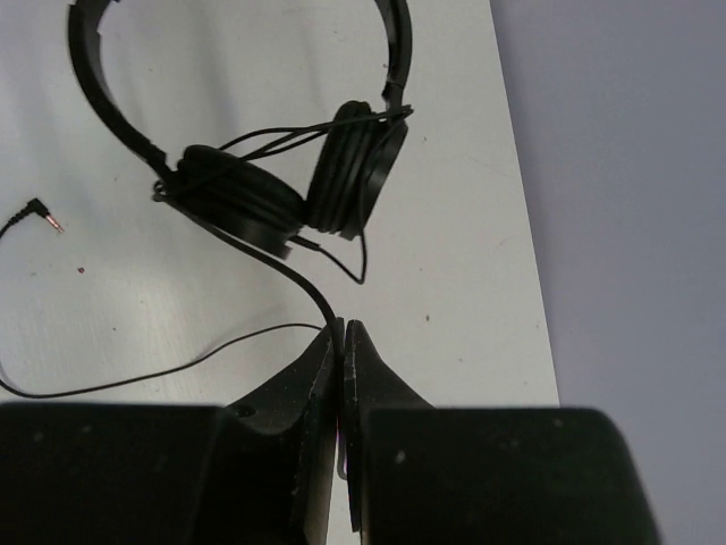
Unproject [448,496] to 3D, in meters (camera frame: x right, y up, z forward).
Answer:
(0.006, -0.015, 0.030)

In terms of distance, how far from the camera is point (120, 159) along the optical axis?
339mm

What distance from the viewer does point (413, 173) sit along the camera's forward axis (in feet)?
1.65

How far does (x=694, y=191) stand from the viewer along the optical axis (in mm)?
462

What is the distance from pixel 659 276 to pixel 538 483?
0.58m

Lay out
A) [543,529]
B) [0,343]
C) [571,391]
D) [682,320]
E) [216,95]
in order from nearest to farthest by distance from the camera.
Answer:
[543,529] < [0,343] < [216,95] < [682,320] < [571,391]

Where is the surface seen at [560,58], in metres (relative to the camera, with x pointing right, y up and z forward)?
(0.245, 0.274, 0.545)

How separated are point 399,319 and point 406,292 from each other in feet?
0.10

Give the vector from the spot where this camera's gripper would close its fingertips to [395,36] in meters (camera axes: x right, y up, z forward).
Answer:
(0.023, 0.139, 0.074)

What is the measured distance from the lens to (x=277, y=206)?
0.20 m

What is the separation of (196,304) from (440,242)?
0.931ft

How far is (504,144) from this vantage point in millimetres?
594

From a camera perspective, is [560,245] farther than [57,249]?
Yes

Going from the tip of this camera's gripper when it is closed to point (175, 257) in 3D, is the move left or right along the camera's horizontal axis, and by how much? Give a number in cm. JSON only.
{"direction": "left", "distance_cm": 14.6}

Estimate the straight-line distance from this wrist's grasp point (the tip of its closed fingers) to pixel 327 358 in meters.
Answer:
0.04

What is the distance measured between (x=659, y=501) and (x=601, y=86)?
1.717ft

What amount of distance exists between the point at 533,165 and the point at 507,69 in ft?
0.45

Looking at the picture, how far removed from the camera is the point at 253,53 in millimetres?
403

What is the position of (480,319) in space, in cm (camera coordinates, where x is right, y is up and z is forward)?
(14.6, -5.0, 55.5)

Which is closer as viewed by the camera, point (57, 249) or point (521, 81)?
point (57, 249)

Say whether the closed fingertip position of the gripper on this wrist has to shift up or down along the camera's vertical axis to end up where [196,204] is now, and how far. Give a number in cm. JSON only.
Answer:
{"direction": "up", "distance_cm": 5.0}

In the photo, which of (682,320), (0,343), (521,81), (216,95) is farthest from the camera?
(521,81)

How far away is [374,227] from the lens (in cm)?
47.0

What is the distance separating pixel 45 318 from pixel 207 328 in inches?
4.41

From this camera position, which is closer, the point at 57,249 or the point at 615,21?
the point at 57,249

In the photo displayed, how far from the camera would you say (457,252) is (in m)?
0.54

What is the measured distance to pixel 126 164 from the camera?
34.1cm
